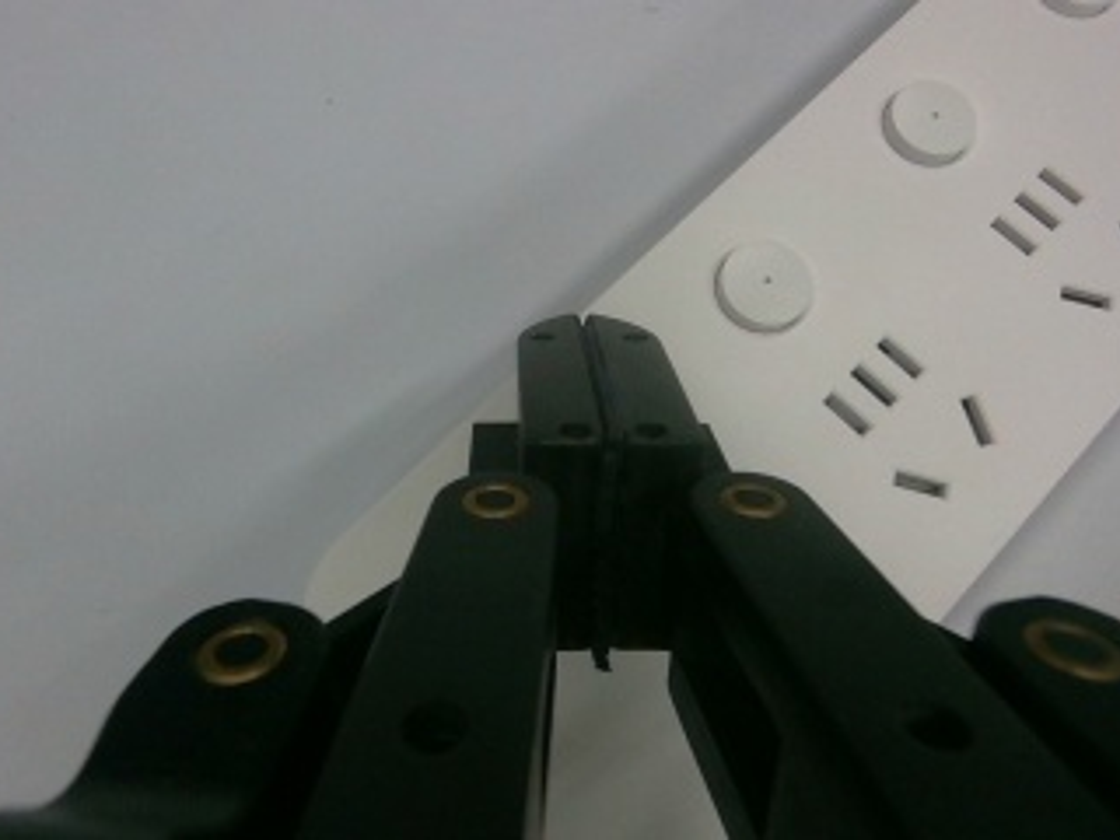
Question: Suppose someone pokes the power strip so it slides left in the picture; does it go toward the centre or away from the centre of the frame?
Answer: Toward the centre

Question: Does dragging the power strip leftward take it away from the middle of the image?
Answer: No

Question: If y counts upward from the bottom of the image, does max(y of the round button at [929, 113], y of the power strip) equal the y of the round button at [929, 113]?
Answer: Yes

